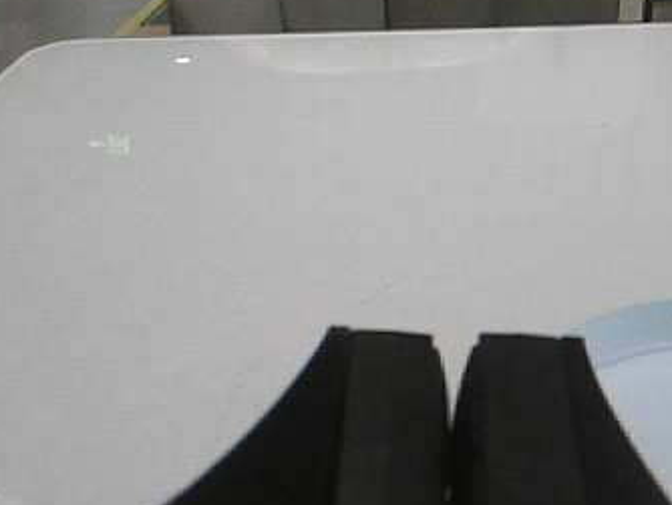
> Point 596,117 vs point 544,501: is the first one nearer the camera? Yes or no?
no
> Checking: how far is point 512,230 from my camera right now? Round it.
54cm
> From where this photo was taken, how far away is point 89,139? Round it.
71cm
> Depth reading at point 644,107? Round it.
69cm
> Range to point 451,17? Round it.
112cm
> What distance is point 471,288 from the camera at? Round it.
49cm
